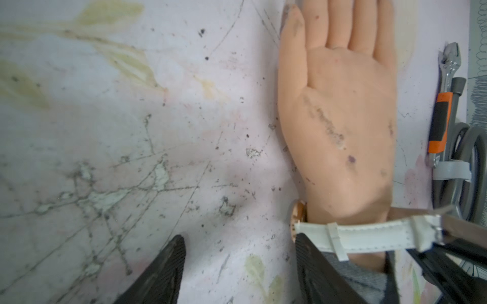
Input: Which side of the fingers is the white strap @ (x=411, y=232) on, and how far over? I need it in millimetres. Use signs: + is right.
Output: +93
